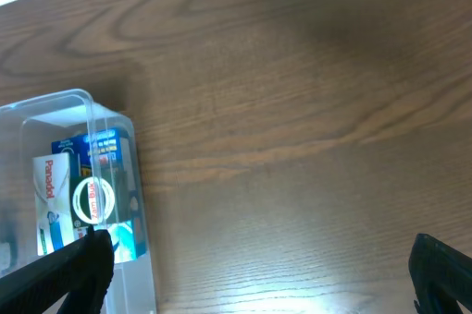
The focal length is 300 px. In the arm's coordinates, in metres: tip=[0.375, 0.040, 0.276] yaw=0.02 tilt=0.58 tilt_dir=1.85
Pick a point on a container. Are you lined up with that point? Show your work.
Container: at (36, 121)
Going straight down, the gripper lands at: (299, 203)
Gap right in the picture ~ -0.332 m
Gap up in the picture ~ 0.101 m
Picture right, in the arm's axes = (cos(yaw), sin(yaw)) = (cos(0.02), sin(0.02)) = (1.000, 0.020)
Picture up, in the arm's axes = (-sin(yaw), cos(yaw)) = (-0.020, 1.000)
Move = gap right * picture right + gap up * picture up = -0.332 * (1.000, 0.020) + 0.101 * (-0.020, 1.000) = (-0.334, 0.094) m
Goal = tip + move = (0.375, 0.040) + (-0.334, 0.094) = (0.041, 0.134) m
Length of the move = sqrt((-0.334)**2 + 0.094**2) = 0.347 m
Lined up (within 0.02 m)? 0.347 >= 0.02, so no
